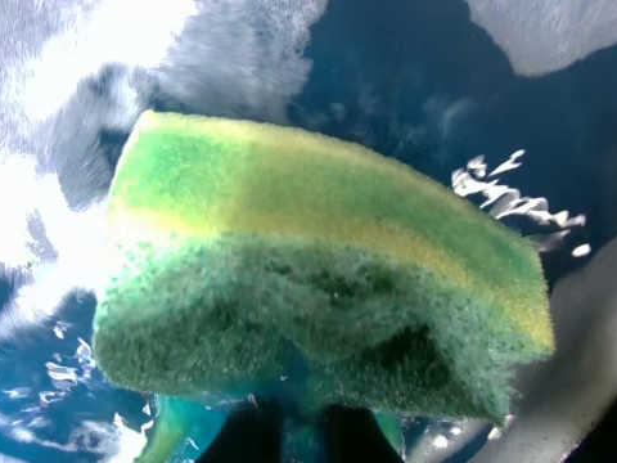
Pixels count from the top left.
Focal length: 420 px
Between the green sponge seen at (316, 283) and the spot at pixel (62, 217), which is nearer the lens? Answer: green sponge seen at (316, 283)
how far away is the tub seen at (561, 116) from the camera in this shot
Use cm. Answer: 7.2
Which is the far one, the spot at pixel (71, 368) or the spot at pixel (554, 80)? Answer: spot at pixel (71, 368)
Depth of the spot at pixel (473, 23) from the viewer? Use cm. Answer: 6.7
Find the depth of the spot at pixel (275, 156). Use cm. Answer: 6.3
